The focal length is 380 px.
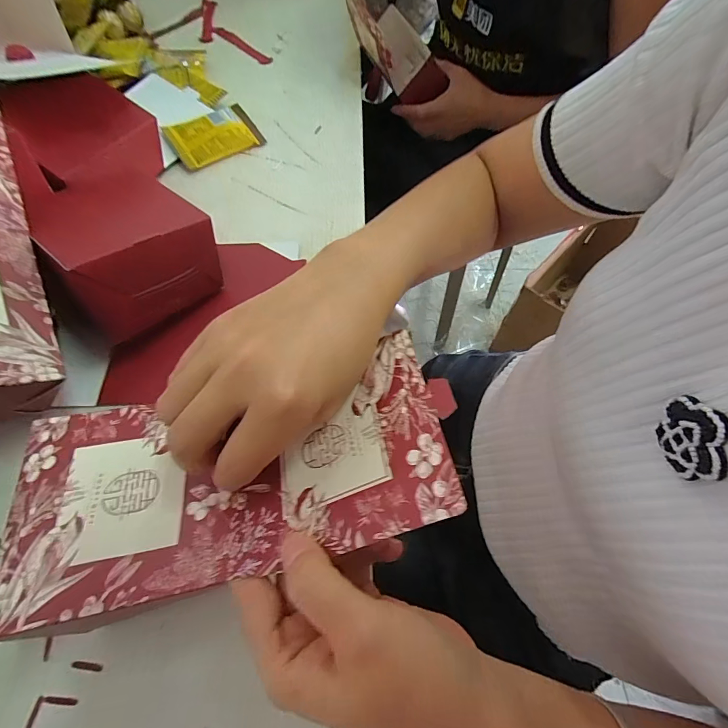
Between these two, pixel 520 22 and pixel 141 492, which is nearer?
pixel 141 492

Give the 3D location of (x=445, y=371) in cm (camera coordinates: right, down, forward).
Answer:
(10.3, 1.0, 48.3)

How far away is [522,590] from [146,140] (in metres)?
0.540

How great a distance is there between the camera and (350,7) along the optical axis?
0.487 metres

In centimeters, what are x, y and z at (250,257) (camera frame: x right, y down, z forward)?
(-10.7, -10.0, 36.2)

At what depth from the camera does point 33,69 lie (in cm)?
35.5

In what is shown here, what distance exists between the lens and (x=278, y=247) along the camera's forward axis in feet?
1.204

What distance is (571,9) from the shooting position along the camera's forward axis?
479 mm

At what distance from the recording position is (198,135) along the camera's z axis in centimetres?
42.9

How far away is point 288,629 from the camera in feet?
0.494

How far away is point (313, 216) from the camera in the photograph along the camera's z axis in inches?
15.36

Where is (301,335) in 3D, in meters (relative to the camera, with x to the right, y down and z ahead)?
(-0.026, -0.012, 0.159)

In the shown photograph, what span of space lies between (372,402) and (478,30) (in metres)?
0.645

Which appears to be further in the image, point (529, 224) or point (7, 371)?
point (529, 224)

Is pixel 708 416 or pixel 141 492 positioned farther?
pixel 141 492

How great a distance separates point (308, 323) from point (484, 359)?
1.156 feet

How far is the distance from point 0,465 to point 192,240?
0.672 ft

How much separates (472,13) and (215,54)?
0.371 metres

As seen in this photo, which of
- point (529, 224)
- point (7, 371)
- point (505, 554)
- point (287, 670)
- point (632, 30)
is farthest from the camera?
point (632, 30)

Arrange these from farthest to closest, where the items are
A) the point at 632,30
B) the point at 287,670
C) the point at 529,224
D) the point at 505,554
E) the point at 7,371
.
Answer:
the point at 632,30
the point at 505,554
the point at 529,224
the point at 7,371
the point at 287,670

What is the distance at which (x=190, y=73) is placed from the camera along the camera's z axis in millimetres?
493

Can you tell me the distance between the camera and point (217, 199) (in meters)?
0.393

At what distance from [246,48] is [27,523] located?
2.171ft
